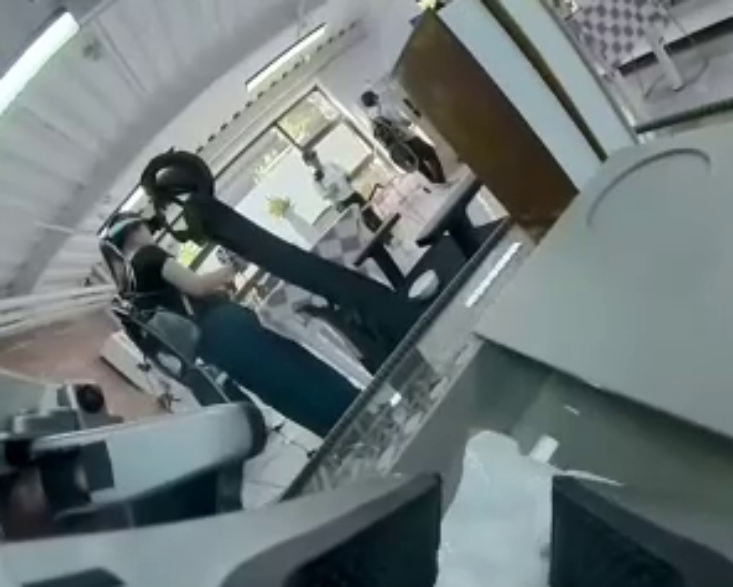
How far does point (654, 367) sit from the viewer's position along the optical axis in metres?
0.102

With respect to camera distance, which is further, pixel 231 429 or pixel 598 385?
pixel 231 429

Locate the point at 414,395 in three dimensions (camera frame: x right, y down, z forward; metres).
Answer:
(0.043, 0.098, 0.357)

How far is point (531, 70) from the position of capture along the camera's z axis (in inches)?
9.95

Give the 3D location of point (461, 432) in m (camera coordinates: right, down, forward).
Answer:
(0.054, 0.085, 0.215)

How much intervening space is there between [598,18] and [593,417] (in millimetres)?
2184

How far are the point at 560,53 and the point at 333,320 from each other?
78.1 cm

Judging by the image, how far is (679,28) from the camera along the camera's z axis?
1.612 m

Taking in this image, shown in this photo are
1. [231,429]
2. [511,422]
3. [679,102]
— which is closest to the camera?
[231,429]

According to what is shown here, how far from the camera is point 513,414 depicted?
205mm

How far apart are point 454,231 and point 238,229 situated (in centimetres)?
42.6

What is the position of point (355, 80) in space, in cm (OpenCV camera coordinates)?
(-27.7, -278.0, 470.9)

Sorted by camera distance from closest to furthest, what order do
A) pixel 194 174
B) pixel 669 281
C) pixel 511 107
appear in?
pixel 669 281 < pixel 511 107 < pixel 194 174

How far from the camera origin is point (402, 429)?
0.335 metres

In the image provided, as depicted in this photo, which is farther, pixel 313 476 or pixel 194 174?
pixel 194 174

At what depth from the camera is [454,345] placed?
35.9 cm

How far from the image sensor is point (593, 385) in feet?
0.409

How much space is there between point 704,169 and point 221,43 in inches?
170.14

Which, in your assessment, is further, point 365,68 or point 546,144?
point 365,68

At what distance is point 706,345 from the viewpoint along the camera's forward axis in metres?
0.088

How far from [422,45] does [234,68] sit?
4.234 metres

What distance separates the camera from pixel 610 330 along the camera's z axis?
0.434 ft

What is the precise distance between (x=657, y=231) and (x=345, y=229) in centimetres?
153.6
